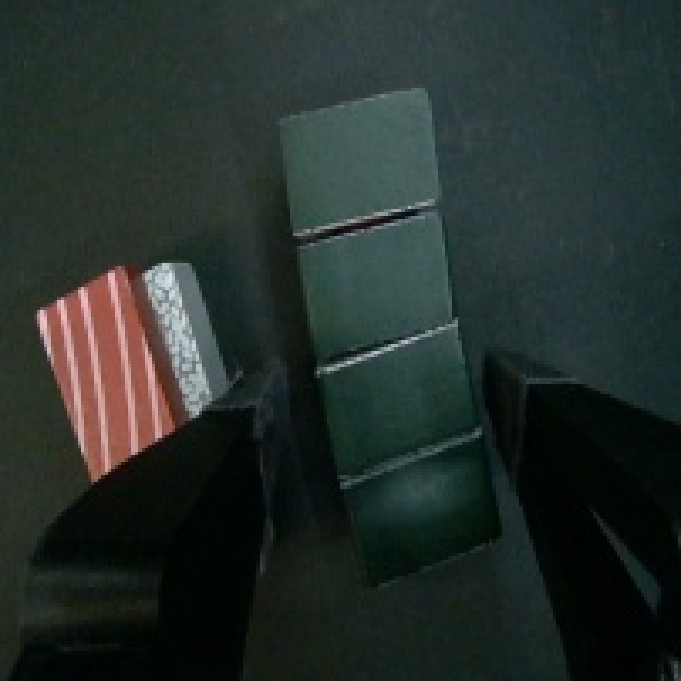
<question>Is point (284, 595) at a shallower depth than the red-striped block near (129, 359)?</question>
<answer>no</answer>
<question>Tell me the distance between the camera and the green sushi roll near (386, 325). Report lengths in metres. Leave out the unit.</question>
<answer>0.109</answer>
<question>If I'm looking through this camera, how far away is point (230, 328), in metres? Leave out the unit.</question>
<answer>0.142</answer>
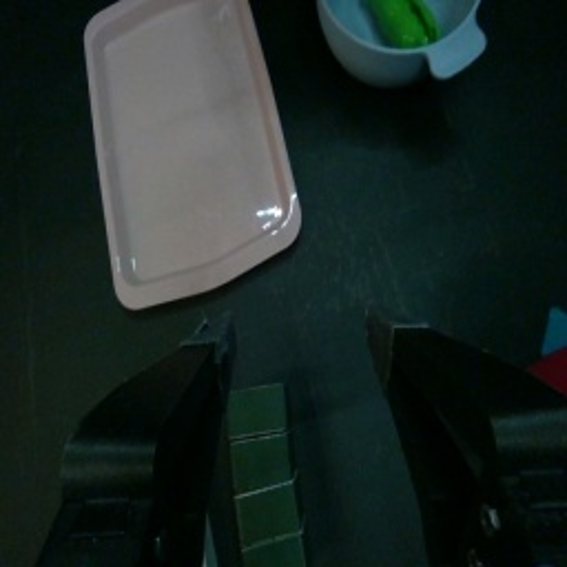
<question>Tell me the distance between the camera and the black table near (399, 200). Report lengths in metres. Leave out the unit.</question>
<answer>0.231</answer>
<question>If I'm looking through this camera, how far away is point (541, 291), in metres? Leave out the unit.</question>
<answer>0.208</answer>
